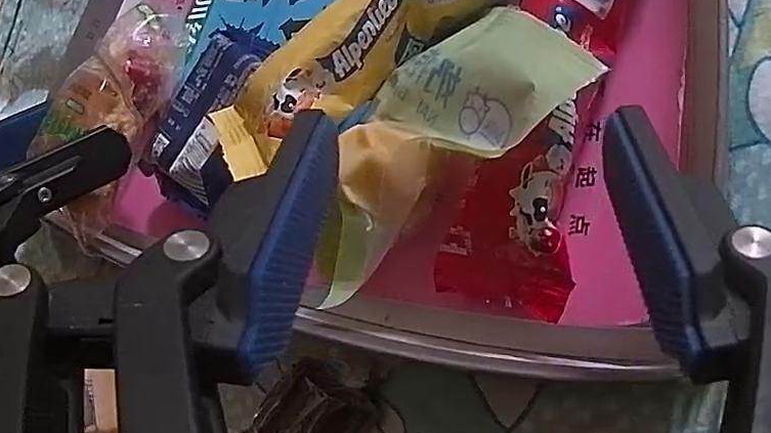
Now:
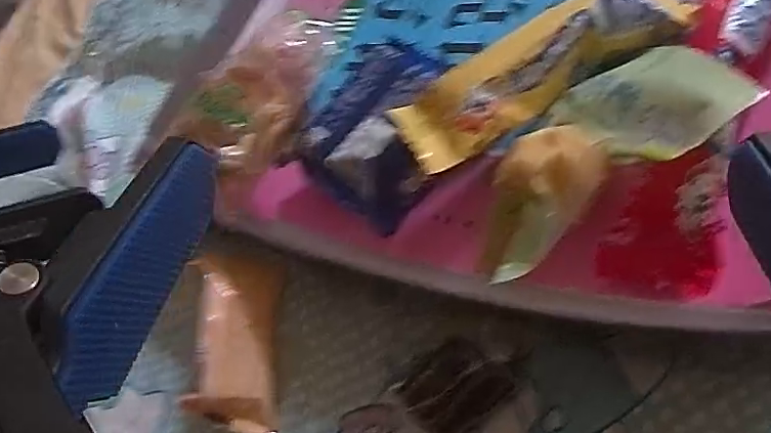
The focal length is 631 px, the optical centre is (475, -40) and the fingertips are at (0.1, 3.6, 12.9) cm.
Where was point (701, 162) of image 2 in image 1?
[535, 158]
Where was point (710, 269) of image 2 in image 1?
[563, 286]
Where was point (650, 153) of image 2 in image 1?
[474, 148]
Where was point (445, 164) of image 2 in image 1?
[254, 174]
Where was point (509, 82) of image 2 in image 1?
[321, 71]
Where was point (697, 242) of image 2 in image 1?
[542, 254]
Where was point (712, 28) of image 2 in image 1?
out of view
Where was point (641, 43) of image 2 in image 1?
[477, 5]
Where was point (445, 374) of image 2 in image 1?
[294, 405]
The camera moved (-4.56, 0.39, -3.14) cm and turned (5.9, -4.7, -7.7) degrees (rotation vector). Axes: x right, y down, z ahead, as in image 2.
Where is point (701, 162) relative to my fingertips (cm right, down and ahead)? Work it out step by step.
In image 1: (535, 158)
Lens distortion: too large to triangulate
Depth by eye ≈ 16.0 cm
Right of the camera ≈ 6.3 cm
Down from the camera ≈ 5.6 cm
Offset = (right, down, depth) − fingertips = (6.3, 5.6, 16.0) − (0.1, 3.6, 12.9) = (6.2, 2.0, 3.1) cm
If I closed now, would that point be between the fingertips? no
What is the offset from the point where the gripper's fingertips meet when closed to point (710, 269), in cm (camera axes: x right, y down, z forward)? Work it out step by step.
In image 1: (563, 286)
Lens distortion: too large to triangulate
Depth by eye ≈ 14.7 cm
Right of the camera ≈ 6.3 cm
Down from the camera ≈ 8.3 cm
Offset = (right, down, depth) − fingertips = (6.3, 8.3, 14.7) − (0.1, 3.6, 12.9) = (6.2, 4.7, 1.8) cm
If I closed now, would that point be between the fingertips? no
